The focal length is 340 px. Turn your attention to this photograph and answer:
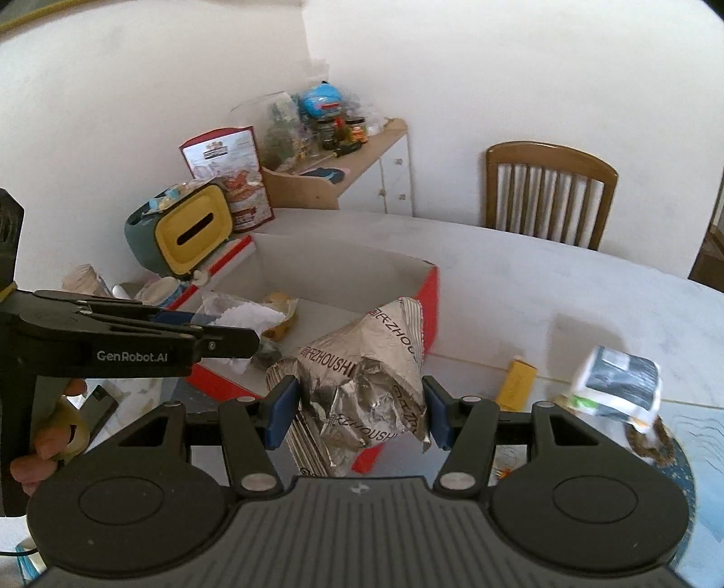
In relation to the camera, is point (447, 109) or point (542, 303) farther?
point (447, 109)

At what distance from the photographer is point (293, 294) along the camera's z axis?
0.49 metres

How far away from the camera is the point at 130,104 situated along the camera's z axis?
1.630ft

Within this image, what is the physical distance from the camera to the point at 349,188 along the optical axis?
2.481 ft

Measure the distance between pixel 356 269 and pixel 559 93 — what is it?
0.95 m

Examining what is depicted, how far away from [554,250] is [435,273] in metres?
0.30

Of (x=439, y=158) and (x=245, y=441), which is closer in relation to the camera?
(x=245, y=441)

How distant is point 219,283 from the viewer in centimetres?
41.8

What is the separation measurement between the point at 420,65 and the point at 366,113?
255mm

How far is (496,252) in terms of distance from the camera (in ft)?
1.69

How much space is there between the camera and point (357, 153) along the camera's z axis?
35.46 inches

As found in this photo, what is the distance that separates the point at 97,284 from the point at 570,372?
1.986ft

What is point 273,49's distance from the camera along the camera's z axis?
825 mm

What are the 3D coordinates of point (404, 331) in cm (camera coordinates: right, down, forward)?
(1.9, 1.2, 14.1)

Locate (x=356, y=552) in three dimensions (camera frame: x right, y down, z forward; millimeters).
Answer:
(0, 37, 40)

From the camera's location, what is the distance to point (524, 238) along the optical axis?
53.6 centimetres

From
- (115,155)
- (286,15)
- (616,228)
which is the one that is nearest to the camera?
(115,155)
